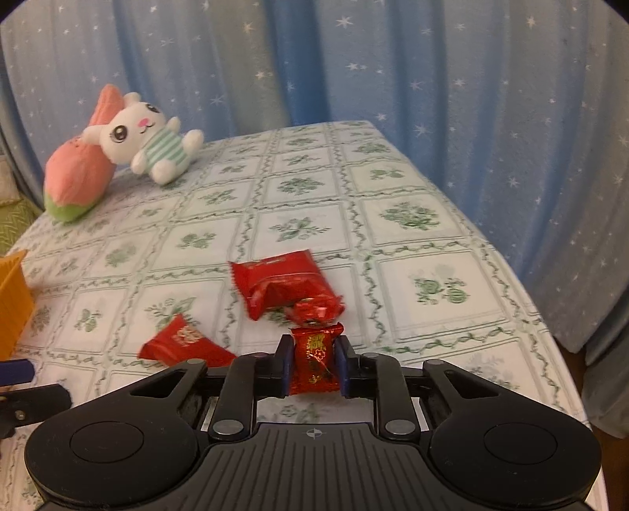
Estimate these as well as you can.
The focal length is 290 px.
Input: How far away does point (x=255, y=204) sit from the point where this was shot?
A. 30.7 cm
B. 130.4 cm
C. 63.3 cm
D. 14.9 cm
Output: A.
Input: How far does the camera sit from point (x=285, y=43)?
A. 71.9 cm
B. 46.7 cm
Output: B.
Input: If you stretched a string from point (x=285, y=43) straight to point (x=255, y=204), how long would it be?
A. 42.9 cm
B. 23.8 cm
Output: A.
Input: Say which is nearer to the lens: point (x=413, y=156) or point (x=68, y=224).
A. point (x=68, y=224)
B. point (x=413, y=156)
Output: A.
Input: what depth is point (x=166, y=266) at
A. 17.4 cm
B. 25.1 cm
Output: B.
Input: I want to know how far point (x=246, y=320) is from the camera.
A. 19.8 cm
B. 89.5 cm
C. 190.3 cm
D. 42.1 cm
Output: A.
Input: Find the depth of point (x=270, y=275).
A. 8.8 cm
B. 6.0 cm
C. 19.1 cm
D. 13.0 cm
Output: C.
